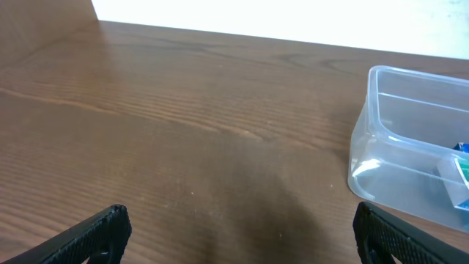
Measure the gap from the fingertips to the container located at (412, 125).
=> The fingertips are 0.314 meters from the container located at (412, 125).
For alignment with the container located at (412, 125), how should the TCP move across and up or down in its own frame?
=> To center the container located at (412, 125) on the tool axis, the gripper moves 0.229 meters right and 0.053 meters down.
